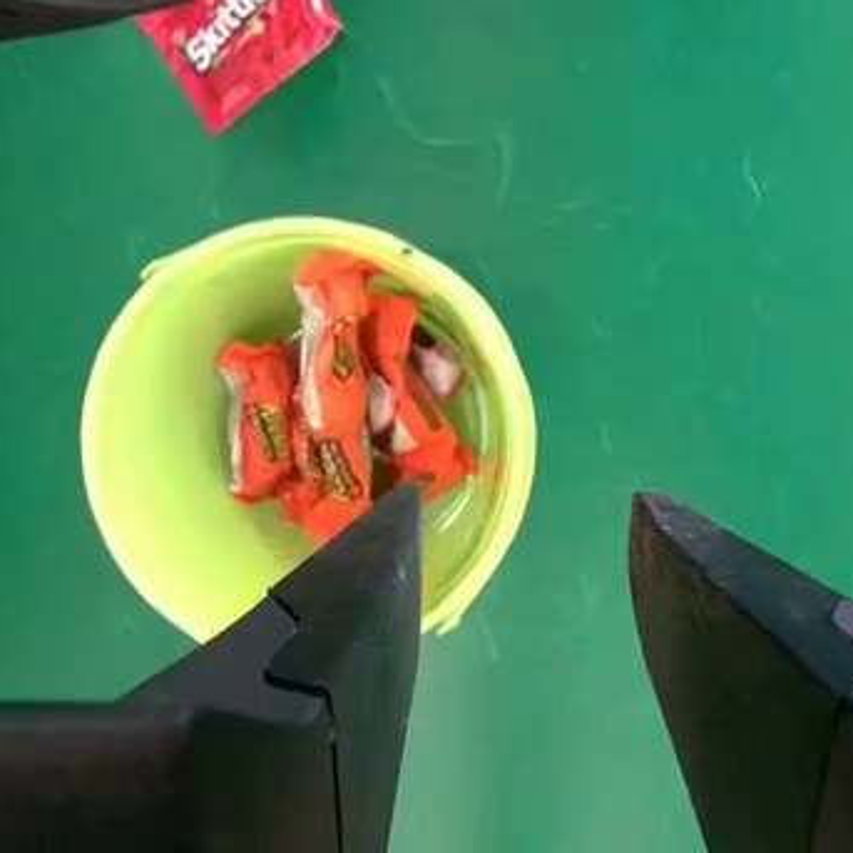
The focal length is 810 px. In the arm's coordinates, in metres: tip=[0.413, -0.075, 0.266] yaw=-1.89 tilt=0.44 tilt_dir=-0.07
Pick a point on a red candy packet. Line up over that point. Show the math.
Red candy packet: pixel (242, 33)
Where the gripper would land: (556, 479)
Gap right in the image ≈ -0.144 m
Gap up in the image ≈ 0.204 m
Image right, in the arm's axes = (cos(yaw), sin(yaw)) = (cos(-1.89), sin(-1.89)) = (-0.314, -0.949)
Image up, in the arm's axes = (-sin(yaw), cos(yaw)) = (0.949, -0.314)
Move = gap right * image right + gap up * image up = -0.144 * (-0.314, -0.949) + 0.204 * (0.949, -0.314) = (0.239, 0.073) m
Goal = tip + move = (0.413, -0.075) + (0.239, 0.073) = (0.652, -0.002) m
Length of the move = sqrt(0.239^2 + 0.073^2) = 0.250 m
Already lined up (within 0.02 m)? 0.250 >= 0.02, so no
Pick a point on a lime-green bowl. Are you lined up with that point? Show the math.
Lime-green bowl: pixel (205, 550)
Where the gripper would land: (556, 479)
Gap right in the image ≈ -0.132 m
Gap up in the image ≈ -0.026 m
Image right, in the arm's axes = (cos(yaw), sin(yaw)) = (cos(-1.89), sin(-1.89)) = (-0.314, -0.949)
Image up, in the arm's axes = (-sin(yaw), cos(yaw)) = (0.949, -0.314)
Move = gap right * image right + gap up * image up = -0.132 * (-0.314, -0.949) + (-0.026) * (0.949, -0.314) = (0.017, 0.133) m
Goal = tip + move = (0.413, -0.075) + (0.017, 0.133) = (0.430, 0.058) m
Length of the move = sqrt(0.017^2 + 0.133^2) = 0.134 m
Lined up (within 0.02 m)? 0.134 >= 0.02, so no
